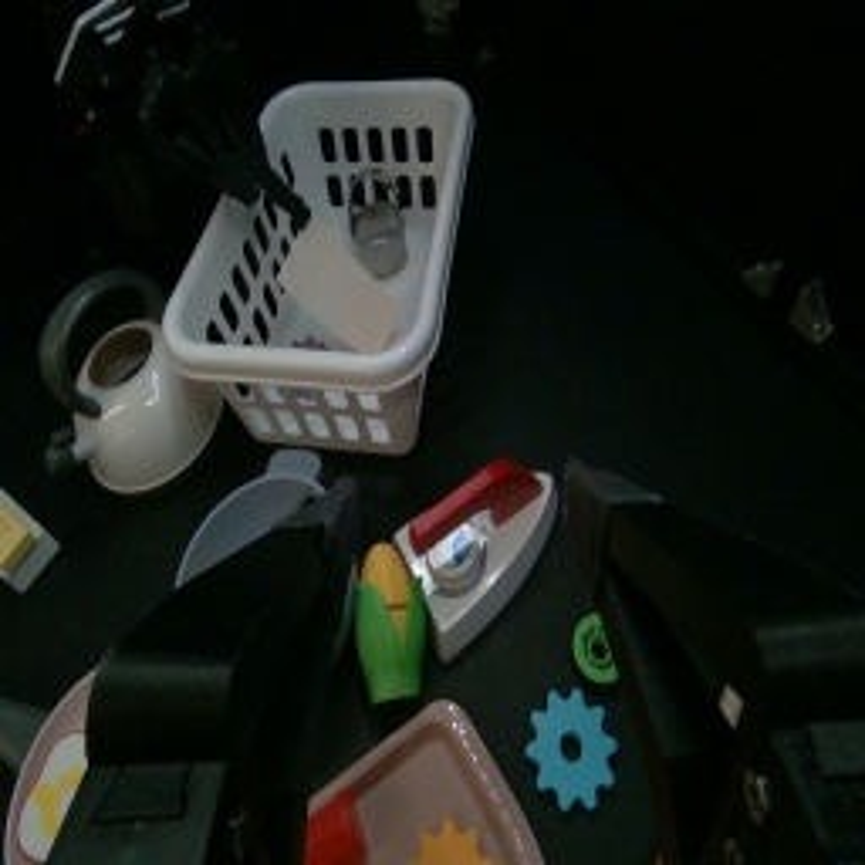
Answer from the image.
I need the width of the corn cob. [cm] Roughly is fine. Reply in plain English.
I'd say 4 cm.

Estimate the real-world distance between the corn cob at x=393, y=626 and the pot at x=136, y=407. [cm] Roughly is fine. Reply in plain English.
Straight line: 24 cm.

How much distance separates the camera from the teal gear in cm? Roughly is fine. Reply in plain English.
Looks like 31 cm.

